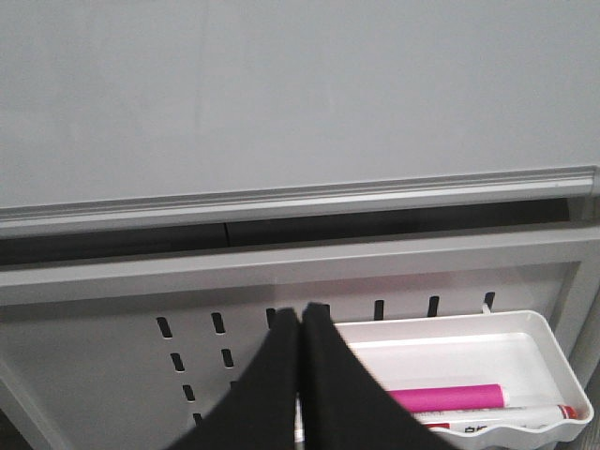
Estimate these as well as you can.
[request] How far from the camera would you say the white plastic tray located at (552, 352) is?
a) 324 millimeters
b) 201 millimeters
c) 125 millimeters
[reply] a)
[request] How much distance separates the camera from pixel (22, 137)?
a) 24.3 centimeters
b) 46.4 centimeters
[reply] a)
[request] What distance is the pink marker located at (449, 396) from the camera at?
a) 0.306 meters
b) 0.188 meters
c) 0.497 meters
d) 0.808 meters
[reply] a)
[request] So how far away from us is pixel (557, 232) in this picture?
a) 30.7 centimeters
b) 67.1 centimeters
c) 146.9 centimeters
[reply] a)
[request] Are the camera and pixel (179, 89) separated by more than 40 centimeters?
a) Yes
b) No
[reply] b)
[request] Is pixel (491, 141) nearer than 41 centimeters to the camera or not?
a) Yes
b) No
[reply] a)
